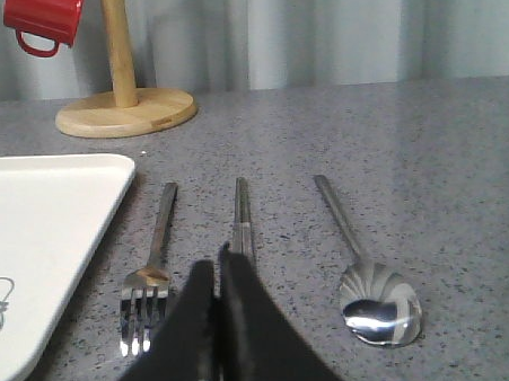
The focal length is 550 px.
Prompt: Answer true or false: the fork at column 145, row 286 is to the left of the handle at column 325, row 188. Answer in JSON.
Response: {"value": "true"}

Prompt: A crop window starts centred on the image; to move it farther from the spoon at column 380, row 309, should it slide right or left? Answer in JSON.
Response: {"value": "left"}

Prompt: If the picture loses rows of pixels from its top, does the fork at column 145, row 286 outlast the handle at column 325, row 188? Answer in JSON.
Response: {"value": "yes"}

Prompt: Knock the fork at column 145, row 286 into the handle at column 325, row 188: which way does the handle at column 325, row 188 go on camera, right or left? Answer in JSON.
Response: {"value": "right"}

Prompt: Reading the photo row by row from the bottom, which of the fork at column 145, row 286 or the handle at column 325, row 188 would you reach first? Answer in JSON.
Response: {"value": "the fork"}

